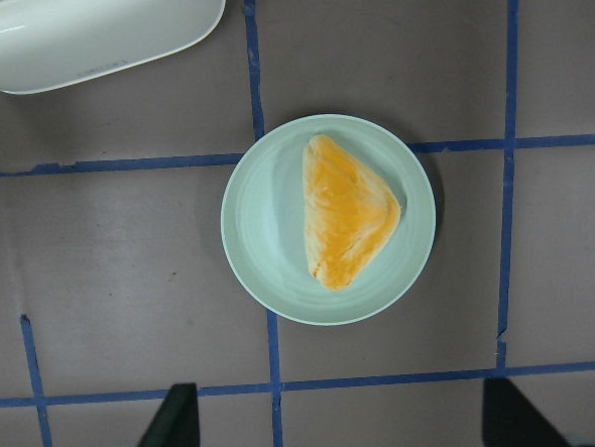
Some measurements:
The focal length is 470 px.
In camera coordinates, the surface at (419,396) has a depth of 49cm.
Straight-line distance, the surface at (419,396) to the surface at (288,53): 36cm.
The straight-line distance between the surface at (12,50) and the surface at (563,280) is 50cm.
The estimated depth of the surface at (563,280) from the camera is 47cm.
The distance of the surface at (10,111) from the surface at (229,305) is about 27cm.
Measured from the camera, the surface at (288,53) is 42cm away.
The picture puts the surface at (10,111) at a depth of 42cm.
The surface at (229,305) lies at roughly 46cm from the camera.
